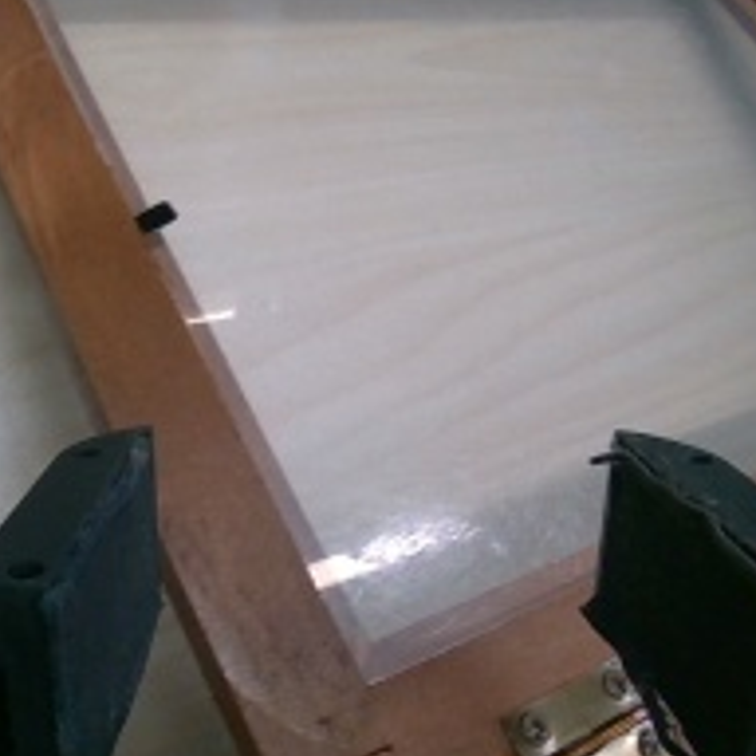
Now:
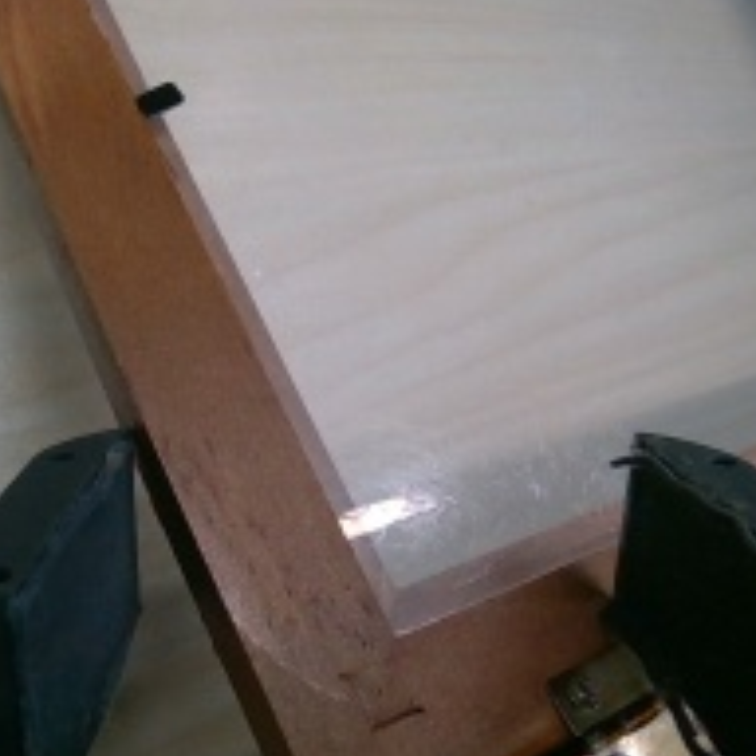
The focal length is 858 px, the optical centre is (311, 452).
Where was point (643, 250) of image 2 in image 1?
[616, 305]
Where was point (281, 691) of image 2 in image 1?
[268, 734]
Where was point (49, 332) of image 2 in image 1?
[67, 417]
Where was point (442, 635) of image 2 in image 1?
[409, 682]
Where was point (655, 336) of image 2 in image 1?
[629, 386]
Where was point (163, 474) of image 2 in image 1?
[165, 550]
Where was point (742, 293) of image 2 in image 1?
[713, 340]
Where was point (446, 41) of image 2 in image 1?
[423, 124]
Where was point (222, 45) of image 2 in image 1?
[216, 146]
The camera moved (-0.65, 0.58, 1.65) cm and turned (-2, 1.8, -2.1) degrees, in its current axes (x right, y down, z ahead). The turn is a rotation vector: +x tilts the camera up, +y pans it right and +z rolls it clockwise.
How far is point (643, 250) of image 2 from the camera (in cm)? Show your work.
Same point in image 1: (616, 305)
Lens distortion: small
With the camera's turn undone = (616, 305) rotated by (2, -1.8, 2.1) degrees = (593, 286)
Disparity in x = 593 − 643 = -50 px
Pixels from centre = 593 − 311 = 282 px
Depth = (focal length × move right − pixels from centre × move ahead) / disparity = (858 × (-0.65) − 282 × 1.65) / (-50) = (-557.7 − 465.3) / (-50) = -1023 / (-50) = 20.5 cm
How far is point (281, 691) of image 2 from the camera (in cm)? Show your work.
Same point in image 1: (268, 734)
Lens distortion: small
With the camera's turn undone = (268, 734) rotated by (2, -1.8, 2.1) degrees = (232, 700)
Disparity in x = 232 − 281 = -49 px
Pixels from centre = 232 − 311 = -79 px
Depth = (focal length × move right − pixels from centre × move ahead) / disparity = (858 × (-0.65) − (-79) × 1.65) / (-49) = (-557.7 − (-130.35)) / (-49) = -427.35 / (-49) = 8.7 cm
